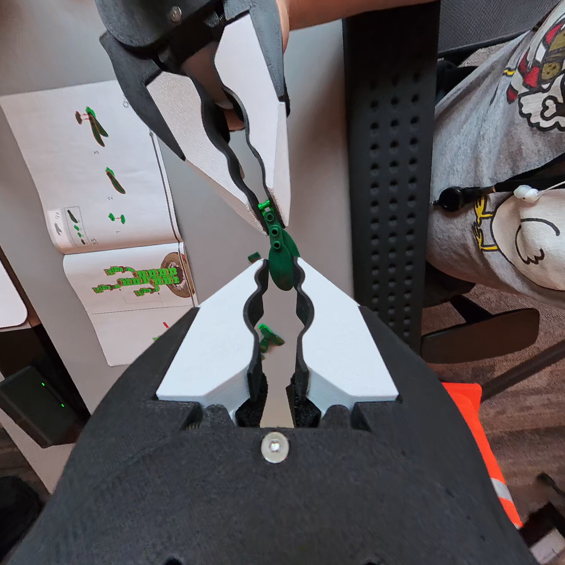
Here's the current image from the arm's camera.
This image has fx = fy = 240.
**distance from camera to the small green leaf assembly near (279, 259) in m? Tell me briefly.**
0.149 metres from the camera.

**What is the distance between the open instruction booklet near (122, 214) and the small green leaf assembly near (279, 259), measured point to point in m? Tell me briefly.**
Looks like 0.287 metres.

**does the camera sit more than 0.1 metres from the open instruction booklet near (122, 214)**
yes

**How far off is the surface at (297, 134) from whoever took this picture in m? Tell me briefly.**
Approximately 0.295 metres.

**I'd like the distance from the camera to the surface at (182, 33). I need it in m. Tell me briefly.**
Roughly 0.122 metres.

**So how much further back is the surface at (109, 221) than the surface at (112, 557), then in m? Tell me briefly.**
0.285 metres.

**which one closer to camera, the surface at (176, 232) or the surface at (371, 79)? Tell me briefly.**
Looks like the surface at (371, 79).

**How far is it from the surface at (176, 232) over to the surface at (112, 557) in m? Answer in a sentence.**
My estimate is 0.335 metres.

